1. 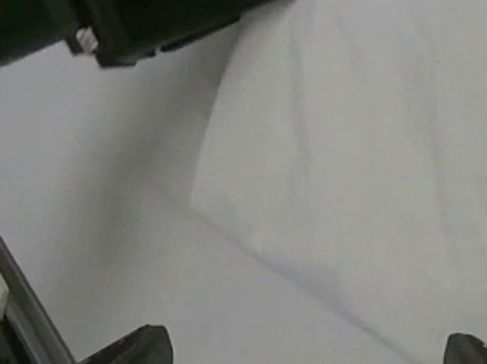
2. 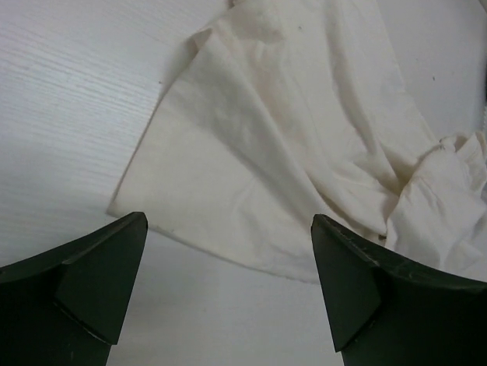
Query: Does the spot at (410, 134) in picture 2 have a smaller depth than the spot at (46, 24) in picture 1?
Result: no
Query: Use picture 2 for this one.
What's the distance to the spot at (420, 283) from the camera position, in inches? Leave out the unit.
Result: 2.5
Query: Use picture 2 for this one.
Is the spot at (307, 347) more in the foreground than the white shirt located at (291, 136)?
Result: no
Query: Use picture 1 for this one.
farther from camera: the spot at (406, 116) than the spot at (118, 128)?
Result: no
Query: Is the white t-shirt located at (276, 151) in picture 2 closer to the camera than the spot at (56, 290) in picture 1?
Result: yes
